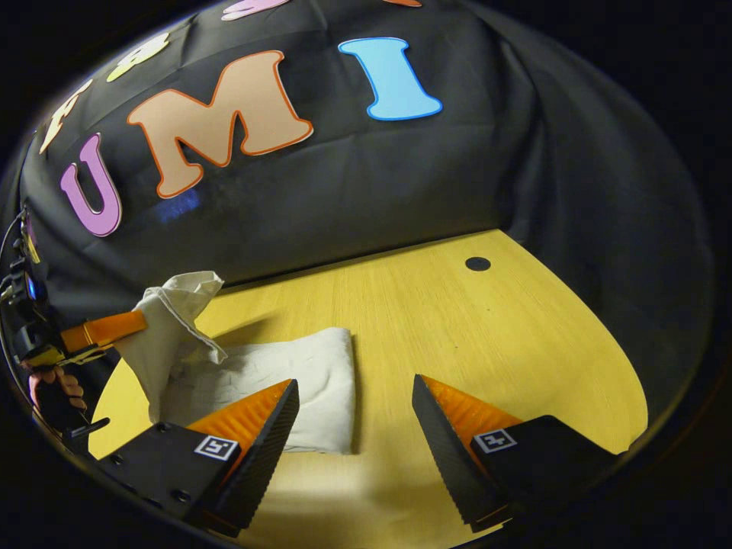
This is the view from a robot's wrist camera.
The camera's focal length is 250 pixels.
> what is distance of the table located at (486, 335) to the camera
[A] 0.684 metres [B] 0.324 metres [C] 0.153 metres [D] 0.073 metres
B
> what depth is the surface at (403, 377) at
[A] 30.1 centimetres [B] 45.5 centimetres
A
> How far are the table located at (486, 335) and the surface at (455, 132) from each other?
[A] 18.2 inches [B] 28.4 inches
A
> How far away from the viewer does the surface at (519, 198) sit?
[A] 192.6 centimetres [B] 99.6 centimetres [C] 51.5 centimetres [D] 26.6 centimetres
C
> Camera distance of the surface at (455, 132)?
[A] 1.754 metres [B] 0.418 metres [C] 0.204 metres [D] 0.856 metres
B
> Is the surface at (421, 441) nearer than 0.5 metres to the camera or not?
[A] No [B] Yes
B
